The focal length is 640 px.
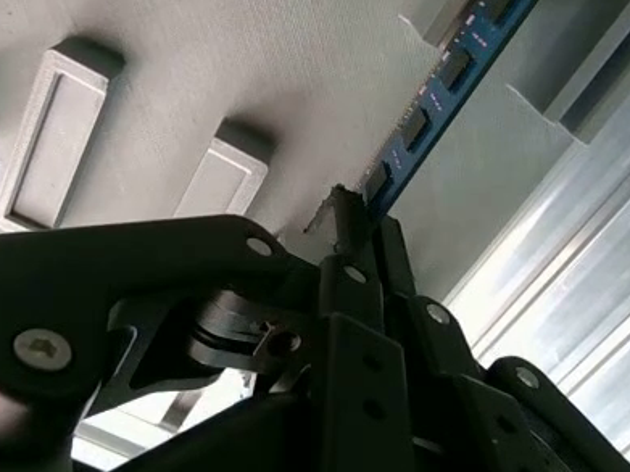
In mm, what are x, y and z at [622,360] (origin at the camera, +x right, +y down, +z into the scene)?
(111, 45, 227)

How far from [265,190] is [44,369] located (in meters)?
0.125

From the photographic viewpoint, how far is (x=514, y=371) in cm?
12.2

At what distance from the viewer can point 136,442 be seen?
25.2cm

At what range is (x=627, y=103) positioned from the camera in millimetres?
185

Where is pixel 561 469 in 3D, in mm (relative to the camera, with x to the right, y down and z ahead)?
(41, 39, 104)

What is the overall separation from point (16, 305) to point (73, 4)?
4.58 inches

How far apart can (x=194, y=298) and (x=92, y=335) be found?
0.090 ft

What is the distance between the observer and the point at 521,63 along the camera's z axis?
0.174m

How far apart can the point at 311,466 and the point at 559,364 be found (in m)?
0.179

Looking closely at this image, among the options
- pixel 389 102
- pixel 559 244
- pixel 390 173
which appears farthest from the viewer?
pixel 559 244

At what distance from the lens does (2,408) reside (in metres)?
0.069

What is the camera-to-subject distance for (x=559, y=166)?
194 mm

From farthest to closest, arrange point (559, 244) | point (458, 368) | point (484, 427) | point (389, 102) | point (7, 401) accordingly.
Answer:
point (559, 244), point (389, 102), point (458, 368), point (484, 427), point (7, 401)

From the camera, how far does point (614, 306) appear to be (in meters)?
0.217

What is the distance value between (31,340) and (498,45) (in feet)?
0.367

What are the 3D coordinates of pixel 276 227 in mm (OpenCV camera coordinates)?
(-12, -2, 200)

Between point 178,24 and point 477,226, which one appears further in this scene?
point 477,226

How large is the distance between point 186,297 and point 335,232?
0.177 ft

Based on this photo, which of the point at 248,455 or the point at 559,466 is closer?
the point at 248,455

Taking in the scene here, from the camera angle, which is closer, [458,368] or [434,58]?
[458,368]

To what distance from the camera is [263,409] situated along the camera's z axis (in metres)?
0.085

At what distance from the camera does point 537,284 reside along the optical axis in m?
0.213
